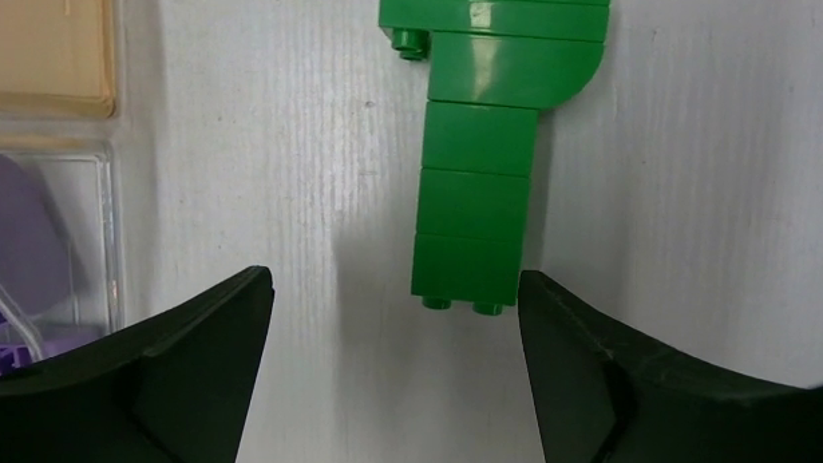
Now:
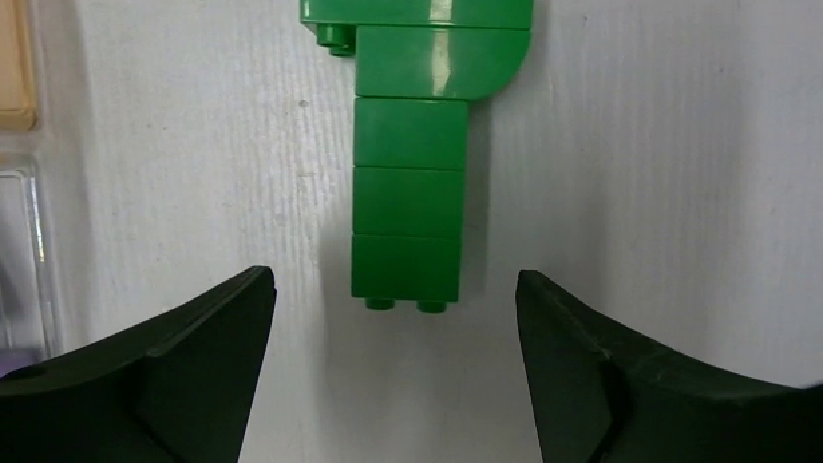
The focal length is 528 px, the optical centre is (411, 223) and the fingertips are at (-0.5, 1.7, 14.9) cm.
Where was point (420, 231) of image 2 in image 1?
[482, 234]
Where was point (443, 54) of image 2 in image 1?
[515, 62]
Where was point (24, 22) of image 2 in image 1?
[110, 15]
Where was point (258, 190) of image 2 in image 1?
[320, 186]
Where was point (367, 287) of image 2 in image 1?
[426, 286]
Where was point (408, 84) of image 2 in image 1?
[480, 91]
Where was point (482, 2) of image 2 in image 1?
[557, 13]
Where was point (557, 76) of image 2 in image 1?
[622, 89]
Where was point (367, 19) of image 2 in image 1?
[442, 25]
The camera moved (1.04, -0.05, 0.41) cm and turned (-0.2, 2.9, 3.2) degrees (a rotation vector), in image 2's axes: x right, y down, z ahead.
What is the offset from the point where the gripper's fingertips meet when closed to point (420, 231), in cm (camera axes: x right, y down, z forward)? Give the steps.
In image 1: (482, 234)
Lens distortion: small
Corrected for the turn = (482, 234) rotated by (0.2, -2.9, -3.2) degrees = (455, 229)
Disparity in x = 455 - 420 = 35 px
Pixels from centre = 455 - 411 = 44 px
Depth = (focal length * move right - pixels from centre * move ahead) / disparity = (528 * 1.04 - 44 * 0.41) / 35 = (549.12 - 18.04) / 35 = 531.08 / 35 = 15.2 cm
Right of the camera = (x - centre x) * depth / focal length = (420 - 411) * 15.2 / 528 = 0.3 cm
Down from the camera = (y - centre y) * depth / focal length = (231 - 223) * 15.2 / 528 = 0.2 cm
From the fingertips = (right, down, depth) - fingertips = (0.3, 0.2, 15.2) - (-0.5, 1.7, 14.9) = (0.8, -1.5, 0.3) cm
Between the fingers? maybe
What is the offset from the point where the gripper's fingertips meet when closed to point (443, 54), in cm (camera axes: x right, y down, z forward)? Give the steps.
In image 1: (515, 62)
Lens distortion: small
Corrected for the turn = (515, 62) rotated by (0.2, -2.9, -3.2) degrees = (479, 57)
Disparity in x = 479 - 443 = 36 px
Pixels from centre = 479 - 411 = 68 px
Depth = (focal length * move right - pixels from centre * move ahead) / disparity = (528 * 1.04 - 68 * 0.41) / 36 = (549.12 - 27.88) / 36 = 521.24 / 36 = 14.5 cm
Right of the camera = (x - centre x) * depth / focal length = (443 - 411) * 14.5 / 528 = 0.9 cm
Down from the camera = (y - centre y) * depth / focal length = (54 - 223) * 14.5 / 528 = -4.6 cm
From the fingertips = (right, down, depth) - fingertips = (0.9, -4.6, 14.5) - (-0.5, 1.7, 14.9) = (1.4, -6.3, -0.4) cm
Between the fingers? no
